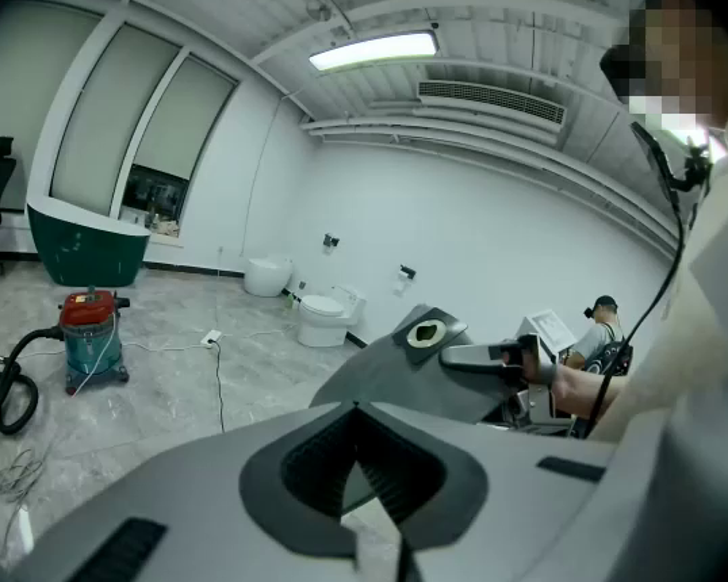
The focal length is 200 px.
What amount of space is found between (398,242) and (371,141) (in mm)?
1534

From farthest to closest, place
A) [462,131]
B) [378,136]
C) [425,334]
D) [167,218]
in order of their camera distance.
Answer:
1. [378,136]
2. [167,218]
3. [462,131]
4. [425,334]

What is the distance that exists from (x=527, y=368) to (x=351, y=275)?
7.732 feet

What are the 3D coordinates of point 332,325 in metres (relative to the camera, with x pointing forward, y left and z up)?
(2.016, 0.319, -0.347)

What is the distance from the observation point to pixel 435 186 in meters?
2.157

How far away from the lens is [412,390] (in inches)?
9.07

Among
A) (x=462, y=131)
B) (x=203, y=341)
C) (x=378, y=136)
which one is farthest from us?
(x=378, y=136)

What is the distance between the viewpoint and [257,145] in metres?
2.240

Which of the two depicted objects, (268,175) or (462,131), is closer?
(462,131)

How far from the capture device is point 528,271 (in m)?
1.720

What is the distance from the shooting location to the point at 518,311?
1.727 meters

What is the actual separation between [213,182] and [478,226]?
10.135 ft

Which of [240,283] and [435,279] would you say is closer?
[435,279]

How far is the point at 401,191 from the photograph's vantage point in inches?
91.07

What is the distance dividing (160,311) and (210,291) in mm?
782

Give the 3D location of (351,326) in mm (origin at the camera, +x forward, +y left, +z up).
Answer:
(2452, 154, -437)

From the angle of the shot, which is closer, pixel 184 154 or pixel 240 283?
pixel 184 154

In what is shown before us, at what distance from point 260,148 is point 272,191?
639 millimetres

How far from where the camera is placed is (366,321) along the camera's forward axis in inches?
93.73

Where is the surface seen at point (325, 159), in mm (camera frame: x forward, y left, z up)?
(2838, 565, 2040)

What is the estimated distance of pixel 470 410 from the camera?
0.671 ft

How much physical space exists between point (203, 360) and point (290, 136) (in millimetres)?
3111

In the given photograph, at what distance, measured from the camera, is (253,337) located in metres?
1.624
